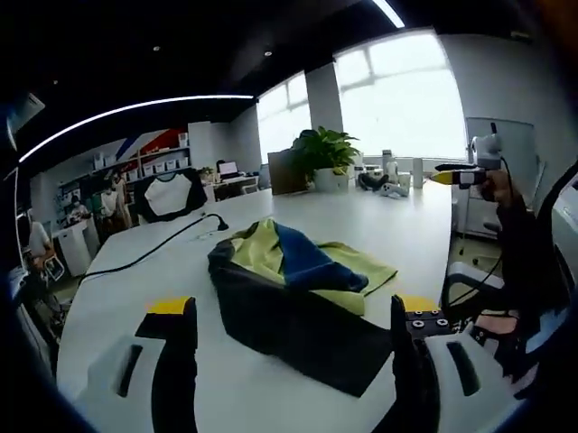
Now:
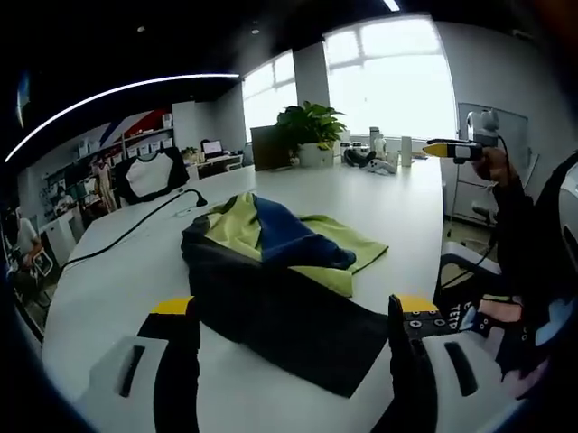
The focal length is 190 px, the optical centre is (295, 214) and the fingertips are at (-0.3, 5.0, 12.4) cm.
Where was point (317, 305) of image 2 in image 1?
[334, 323]
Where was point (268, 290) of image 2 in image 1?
[292, 309]
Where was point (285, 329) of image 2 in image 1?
[308, 342]
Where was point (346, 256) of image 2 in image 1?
[359, 280]
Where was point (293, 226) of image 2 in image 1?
[312, 253]
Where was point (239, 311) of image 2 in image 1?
[267, 328]
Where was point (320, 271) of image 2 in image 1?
[337, 294]
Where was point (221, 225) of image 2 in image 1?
[245, 251]
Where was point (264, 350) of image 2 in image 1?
[290, 360]
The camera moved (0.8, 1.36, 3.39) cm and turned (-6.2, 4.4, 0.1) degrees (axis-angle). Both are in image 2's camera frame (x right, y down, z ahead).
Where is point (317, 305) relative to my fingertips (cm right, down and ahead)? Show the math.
Same point in image 1: (334, 323)
Lens distortion: too large to triangulate
Depth ≈ 17.0 cm
Right of the camera ≈ 2.1 cm
Down from the camera ≈ 9.0 cm
From the fingertips = (right, down, depth) − fingertips = (2.1, 9.0, 17.0) − (-0.3, 5.0, 12.4) = (2.4, 4.0, 4.6) cm
Between the fingers? no
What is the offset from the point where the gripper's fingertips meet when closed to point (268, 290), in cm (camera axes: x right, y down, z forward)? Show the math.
Same point in image 1: (292, 309)
Lens distortion: too large to triangulate
Depth ≈ 18.5 cm
Right of the camera ≈ -2.8 cm
Down from the camera ≈ 7.9 cm
From the fingertips = (right, down, depth) − fingertips = (-2.8, 7.9, 18.5) − (-0.3, 5.0, 12.4) = (-2.5, 2.9, 6.1) cm
Between the fingers? no
